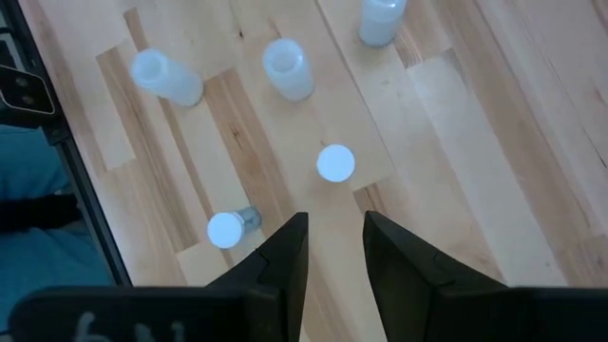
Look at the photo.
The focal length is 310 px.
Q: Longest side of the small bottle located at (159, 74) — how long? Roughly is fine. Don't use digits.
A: sixty-three millimetres
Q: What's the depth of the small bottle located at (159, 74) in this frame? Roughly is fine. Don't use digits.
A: two hundred thirty-six millimetres
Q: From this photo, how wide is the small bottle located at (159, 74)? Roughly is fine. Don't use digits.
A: thirty-one millimetres
